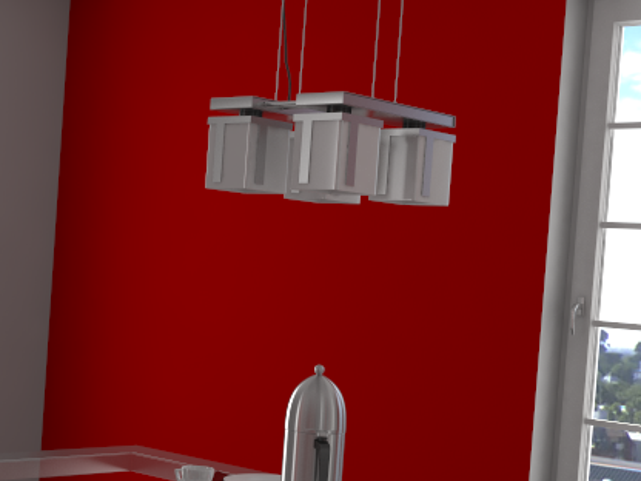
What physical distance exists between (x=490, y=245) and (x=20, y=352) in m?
2.36

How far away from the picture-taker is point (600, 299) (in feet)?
14.2

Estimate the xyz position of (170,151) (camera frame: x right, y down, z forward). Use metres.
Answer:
(-0.61, -0.35, 5.51)

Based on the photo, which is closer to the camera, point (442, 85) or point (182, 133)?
point (442, 85)

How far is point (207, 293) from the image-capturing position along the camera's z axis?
17.4ft

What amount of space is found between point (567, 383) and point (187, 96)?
2.00m

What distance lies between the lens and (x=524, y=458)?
14.1ft

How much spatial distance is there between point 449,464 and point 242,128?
8.02 feet

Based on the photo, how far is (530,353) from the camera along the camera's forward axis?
14.2ft

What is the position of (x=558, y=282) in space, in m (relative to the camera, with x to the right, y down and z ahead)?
(0.76, 0.14, 4.37)

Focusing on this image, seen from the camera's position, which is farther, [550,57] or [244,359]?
[244,359]

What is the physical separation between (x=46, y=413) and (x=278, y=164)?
3857mm

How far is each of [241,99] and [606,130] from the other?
2269 millimetres

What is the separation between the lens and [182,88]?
548cm

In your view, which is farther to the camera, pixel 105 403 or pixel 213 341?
pixel 105 403

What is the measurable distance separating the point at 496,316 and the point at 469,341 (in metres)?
0.13

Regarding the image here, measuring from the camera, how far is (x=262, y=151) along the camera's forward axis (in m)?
2.32

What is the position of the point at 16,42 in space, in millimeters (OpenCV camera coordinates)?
(-1286, -834, 5788)

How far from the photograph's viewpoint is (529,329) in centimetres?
434

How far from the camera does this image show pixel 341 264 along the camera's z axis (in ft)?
16.0

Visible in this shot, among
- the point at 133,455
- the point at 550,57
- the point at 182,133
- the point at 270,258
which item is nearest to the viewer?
the point at 133,455

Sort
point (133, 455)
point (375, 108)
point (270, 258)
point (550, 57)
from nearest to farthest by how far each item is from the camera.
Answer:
point (375, 108) → point (133, 455) → point (550, 57) → point (270, 258)

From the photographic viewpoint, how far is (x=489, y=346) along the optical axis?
4.43 m
